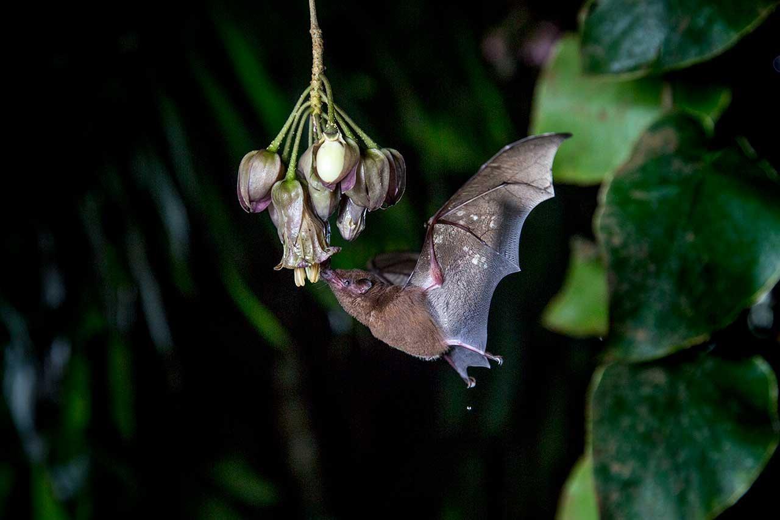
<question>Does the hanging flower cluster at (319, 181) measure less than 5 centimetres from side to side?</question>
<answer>no</answer>
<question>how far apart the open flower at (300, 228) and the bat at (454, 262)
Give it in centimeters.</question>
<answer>8.1 centimetres</answer>
